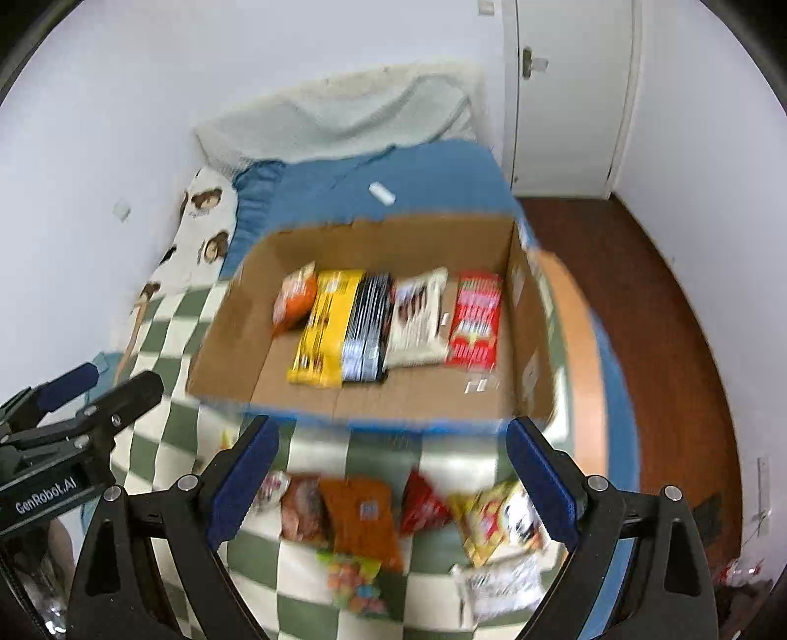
object length the orange bag at (293,305) (metres): 0.09
farther one between the red pack at (476,316) and the red packet at (424,509): red pack
the red pack at (476,316) grip opening (metres): 0.05
the orange bag at (293,305) z-depth (metres): 0.36
the cardboard box distance from lens (metres): 0.34
